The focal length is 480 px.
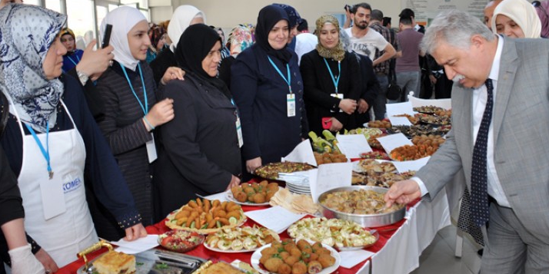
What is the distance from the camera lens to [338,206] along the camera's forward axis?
186cm

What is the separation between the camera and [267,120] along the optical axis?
292 centimetres

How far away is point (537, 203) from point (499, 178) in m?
0.13

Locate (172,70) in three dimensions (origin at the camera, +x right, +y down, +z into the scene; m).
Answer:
(-0.47, -0.31, 2.23)

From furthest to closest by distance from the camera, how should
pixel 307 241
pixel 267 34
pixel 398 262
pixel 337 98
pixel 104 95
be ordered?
pixel 337 98
pixel 267 34
pixel 104 95
pixel 398 262
pixel 307 241

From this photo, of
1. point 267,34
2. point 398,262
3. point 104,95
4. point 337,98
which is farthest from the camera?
point 337,98

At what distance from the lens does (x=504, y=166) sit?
5.23ft

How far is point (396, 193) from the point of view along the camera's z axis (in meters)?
1.88

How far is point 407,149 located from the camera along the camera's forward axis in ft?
9.04

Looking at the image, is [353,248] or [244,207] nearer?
[353,248]

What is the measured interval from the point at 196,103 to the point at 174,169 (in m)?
0.32

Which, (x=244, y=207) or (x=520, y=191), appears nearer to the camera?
(x=520, y=191)

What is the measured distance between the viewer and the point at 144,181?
2.28m

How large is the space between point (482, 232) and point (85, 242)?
1477 millimetres

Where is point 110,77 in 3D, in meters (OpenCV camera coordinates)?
(-0.75, -0.27, 2.19)

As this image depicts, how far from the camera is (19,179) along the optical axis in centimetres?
146

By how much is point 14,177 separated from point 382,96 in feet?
14.9

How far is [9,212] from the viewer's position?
1.32 metres

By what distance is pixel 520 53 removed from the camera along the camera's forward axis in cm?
158

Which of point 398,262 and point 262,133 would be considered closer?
point 398,262

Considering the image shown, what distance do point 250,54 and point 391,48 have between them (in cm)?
303

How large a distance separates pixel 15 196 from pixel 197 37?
1.15 m

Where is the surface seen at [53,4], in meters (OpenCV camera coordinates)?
(-3.19, -1.92, 6.89)
